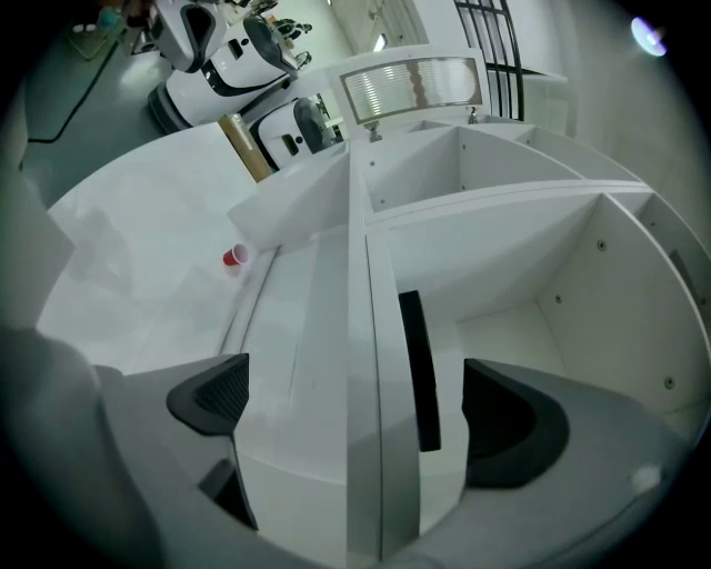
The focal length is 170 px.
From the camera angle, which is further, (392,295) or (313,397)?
(313,397)

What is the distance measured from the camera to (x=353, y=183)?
0.766ft

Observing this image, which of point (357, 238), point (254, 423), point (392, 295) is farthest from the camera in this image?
point (254, 423)

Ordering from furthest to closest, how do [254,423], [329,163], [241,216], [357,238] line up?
1. [241,216]
2. [329,163]
3. [254,423]
4. [357,238]

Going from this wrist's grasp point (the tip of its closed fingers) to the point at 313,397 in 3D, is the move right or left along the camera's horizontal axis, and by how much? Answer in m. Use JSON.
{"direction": "left", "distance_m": 0.080}

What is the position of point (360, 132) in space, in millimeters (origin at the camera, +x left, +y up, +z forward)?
(-26, 634, 580)

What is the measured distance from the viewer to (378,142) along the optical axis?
0.40 metres

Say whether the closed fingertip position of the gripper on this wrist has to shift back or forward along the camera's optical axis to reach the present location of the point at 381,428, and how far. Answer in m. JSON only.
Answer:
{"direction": "back", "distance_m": 0.046}

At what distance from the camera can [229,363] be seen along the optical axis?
0.265 feet

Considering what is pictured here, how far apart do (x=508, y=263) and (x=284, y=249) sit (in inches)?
28.84

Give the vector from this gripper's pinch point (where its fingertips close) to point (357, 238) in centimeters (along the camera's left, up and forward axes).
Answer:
(-0.9, 9.1, 4.0)

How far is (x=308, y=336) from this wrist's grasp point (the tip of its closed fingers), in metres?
0.34

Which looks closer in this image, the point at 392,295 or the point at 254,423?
the point at 392,295

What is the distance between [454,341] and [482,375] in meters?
0.26

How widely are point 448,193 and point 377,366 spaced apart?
0.62 m

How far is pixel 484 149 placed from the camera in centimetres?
28.7

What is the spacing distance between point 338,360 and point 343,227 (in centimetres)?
45.7

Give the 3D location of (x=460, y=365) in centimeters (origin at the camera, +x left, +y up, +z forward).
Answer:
(-19.1, -15.0, 25.6)

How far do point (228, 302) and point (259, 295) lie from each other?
0.12m

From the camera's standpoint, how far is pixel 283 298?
519 mm

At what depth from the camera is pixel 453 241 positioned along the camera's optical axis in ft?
0.49

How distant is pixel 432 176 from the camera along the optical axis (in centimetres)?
45.9

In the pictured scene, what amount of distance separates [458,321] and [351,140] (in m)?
0.78

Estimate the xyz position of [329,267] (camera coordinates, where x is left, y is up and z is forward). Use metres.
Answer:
(0.081, 0.046, 0.536)

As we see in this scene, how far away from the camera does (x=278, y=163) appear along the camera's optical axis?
1.11 metres

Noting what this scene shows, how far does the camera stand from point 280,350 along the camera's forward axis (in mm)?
406

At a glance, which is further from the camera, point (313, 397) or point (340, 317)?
point (340, 317)
